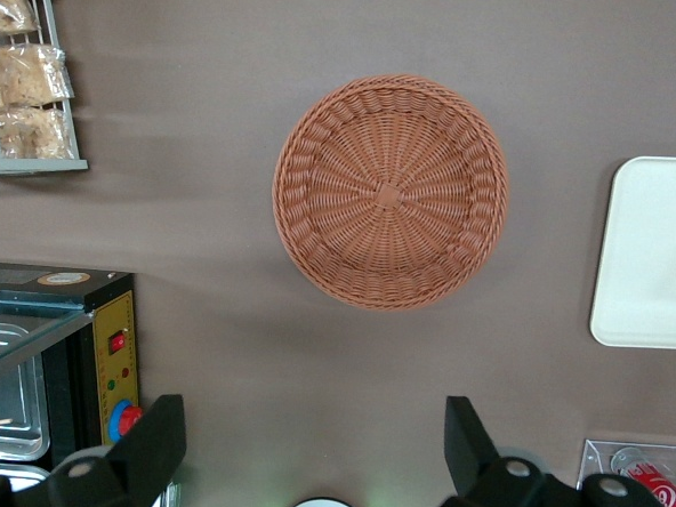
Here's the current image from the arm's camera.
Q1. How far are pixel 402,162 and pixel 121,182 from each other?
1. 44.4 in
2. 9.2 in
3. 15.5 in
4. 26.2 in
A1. 3

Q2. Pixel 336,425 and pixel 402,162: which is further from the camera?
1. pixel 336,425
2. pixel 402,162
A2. 1

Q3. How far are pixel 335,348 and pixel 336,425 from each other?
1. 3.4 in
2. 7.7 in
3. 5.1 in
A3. 3

